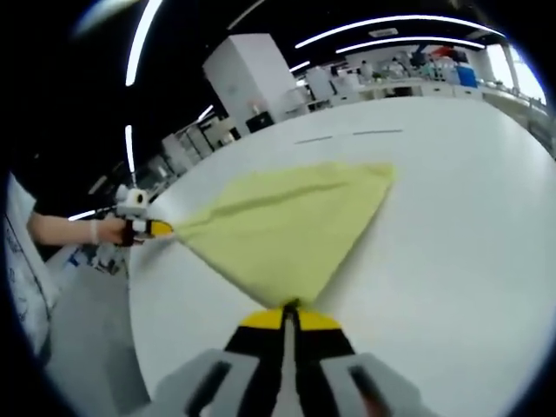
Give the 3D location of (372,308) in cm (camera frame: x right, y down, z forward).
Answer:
(5.7, 5.8, 10.1)

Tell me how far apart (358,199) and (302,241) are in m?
0.070

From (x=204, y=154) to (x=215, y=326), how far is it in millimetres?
6280

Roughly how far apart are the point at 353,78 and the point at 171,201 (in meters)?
2.316

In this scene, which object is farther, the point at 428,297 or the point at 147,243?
the point at 147,243

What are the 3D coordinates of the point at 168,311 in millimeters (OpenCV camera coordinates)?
(-148, 112, 172)

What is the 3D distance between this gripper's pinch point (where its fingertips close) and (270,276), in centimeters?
2.9

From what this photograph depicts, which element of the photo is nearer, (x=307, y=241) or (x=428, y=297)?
(x=428, y=297)

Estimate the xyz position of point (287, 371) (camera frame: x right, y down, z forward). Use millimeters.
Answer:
(1, 95, 87)

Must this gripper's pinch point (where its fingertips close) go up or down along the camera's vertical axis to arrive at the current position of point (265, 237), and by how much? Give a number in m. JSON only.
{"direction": "up", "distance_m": 0.040}

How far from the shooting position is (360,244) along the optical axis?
14.3 cm

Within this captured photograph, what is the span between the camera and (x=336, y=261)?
0.129m

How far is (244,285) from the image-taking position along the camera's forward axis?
151 mm

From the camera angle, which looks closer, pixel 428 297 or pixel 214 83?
pixel 428 297

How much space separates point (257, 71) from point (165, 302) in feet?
10.075

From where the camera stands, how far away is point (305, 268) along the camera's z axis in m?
0.130

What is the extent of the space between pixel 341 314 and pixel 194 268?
18.8 centimetres

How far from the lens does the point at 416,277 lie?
0.099 metres

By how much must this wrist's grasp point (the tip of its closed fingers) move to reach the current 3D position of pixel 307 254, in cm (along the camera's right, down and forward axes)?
(0.5, -3.0, 1.3)

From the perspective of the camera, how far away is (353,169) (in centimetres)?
21.6

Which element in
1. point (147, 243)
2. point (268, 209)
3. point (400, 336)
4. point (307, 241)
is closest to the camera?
point (400, 336)

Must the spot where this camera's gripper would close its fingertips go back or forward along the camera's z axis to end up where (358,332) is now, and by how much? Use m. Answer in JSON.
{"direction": "back", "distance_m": 0.034}

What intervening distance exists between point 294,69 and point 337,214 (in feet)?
20.792

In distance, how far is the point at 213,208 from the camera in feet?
0.956

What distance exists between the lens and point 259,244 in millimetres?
176

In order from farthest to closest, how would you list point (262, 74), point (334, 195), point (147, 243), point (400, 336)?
point (262, 74) > point (147, 243) > point (334, 195) > point (400, 336)

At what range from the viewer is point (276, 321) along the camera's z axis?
0.087 metres
